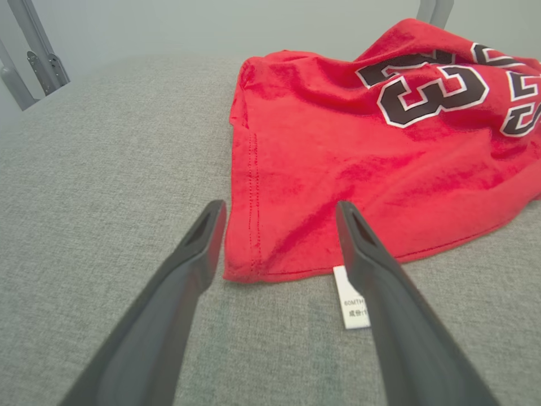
Question: In the actual world, the point at [407, 151] is how far from the point at [177, 57]? Use a full sentence.
Answer: Going straight from the point at [407, 151] to the point at [177, 57] covers 34.1 cm.

Question: Distance from camera to the point at [278, 360]: does it exceed 7.8 cm? Return a boolean.
Answer: True

Question: depth of the point at [221, 111]
Use a full sentence.
Answer: The distance from the camera to the point at [221, 111] is 26.2 cm.

Question: how far is it the point at [403, 332] to the point at [278, 360]
Use a full sentence.
Answer: In the real scene, the point at [403, 332] and the point at [278, 360] are separated by 8.6 cm, point to point.

Question: Is the point at [403, 332] located more distant from the camera compared to the point at [407, 151]? Return a boolean.
Answer: False

Question: Camera-wise, the point at [177, 57] or the point at [89, 310], which is closer? Use a full sentence.
Answer: When the point at [177, 57] and the point at [89, 310] are compared by distance to the camera, the closer is the point at [89, 310].

